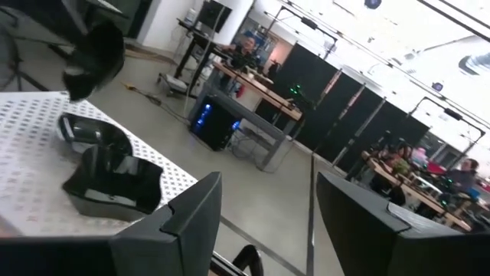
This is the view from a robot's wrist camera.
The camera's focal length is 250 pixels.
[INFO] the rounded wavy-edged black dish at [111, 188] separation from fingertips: 24.0 centimeters.
